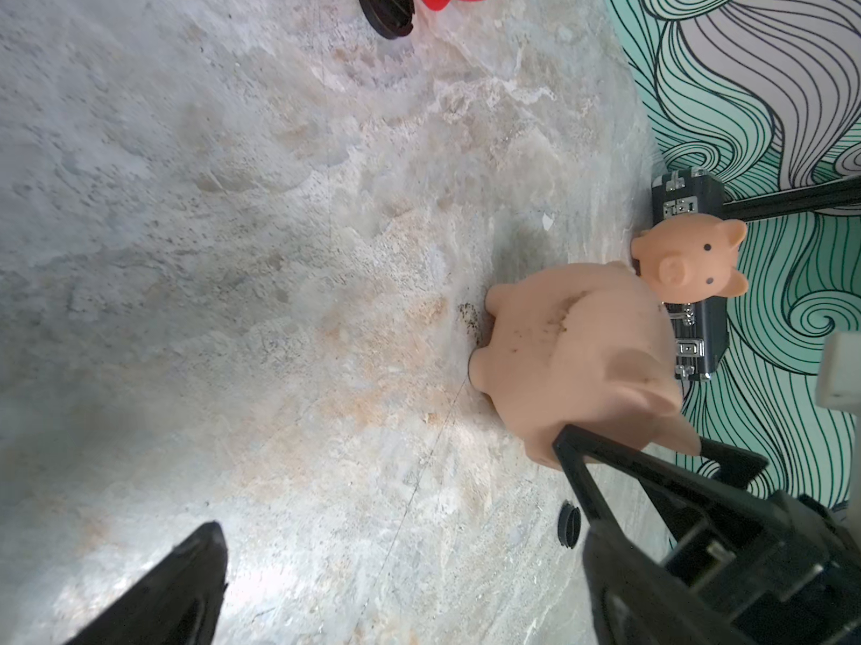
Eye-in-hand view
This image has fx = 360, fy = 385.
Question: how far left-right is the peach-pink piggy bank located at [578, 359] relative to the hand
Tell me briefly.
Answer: 92 millimetres right or so.

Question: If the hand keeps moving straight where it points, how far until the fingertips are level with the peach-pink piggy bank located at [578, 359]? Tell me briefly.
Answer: About 101 millimetres.

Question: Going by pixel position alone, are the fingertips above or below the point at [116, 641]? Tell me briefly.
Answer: The fingertips appear above the point at [116, 641] in the image.

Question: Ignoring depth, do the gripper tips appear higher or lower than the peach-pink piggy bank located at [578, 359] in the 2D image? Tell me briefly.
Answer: In the 2D image, the gripper tips appear lower than the peach-pink piggy bank located at [578, 359].

